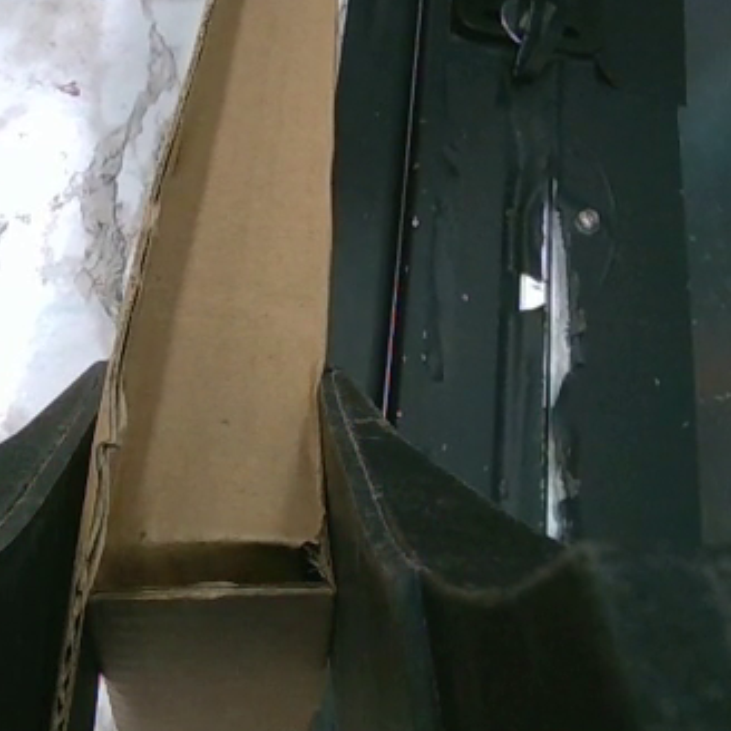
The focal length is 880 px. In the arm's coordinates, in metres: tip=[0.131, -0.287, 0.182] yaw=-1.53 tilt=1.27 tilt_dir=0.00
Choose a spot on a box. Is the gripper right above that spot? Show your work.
Box: at (230, 290)
Where the gripper would land: (218, 385)
Error right in the image ≈ 0.001 m
Error up in the image ≈ 0.014 m
Image right, in the arm's axes = (cos(yaw), sin(yaw)) = (cos(-1.53), sin(-1.53)) = (0.041, -0.999)
Image up, in the arm's axes = (-sin(yaw), cos(yaw)) = (0.999, 0.041)
Move = error right * image right + error up * image up = 0.001 * (0.041, -0.999) + 0.014 * (0.999, 0.041) = (0.014, 0.000) m
New position = tip + move = (0.131, -0.287) + (0.014, 0.000) = (0.145, -0.287) m
Length of the move = sqrt(0.014^2 + 0.000^2) = 0.014 m
Lined up (within 0.02 m)? 0.014 < 0.02, so yes
